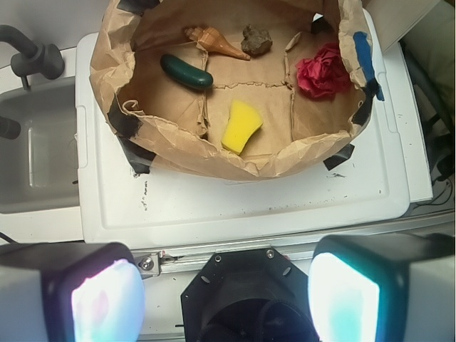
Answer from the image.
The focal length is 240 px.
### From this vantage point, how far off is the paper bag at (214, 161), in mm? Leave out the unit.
167

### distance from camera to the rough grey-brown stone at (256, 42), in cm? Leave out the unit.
27.5

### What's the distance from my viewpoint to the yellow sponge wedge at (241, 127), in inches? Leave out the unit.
10.2

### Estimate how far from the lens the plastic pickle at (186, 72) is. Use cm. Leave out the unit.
27.3

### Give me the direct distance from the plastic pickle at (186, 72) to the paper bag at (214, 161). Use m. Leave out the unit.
0.157

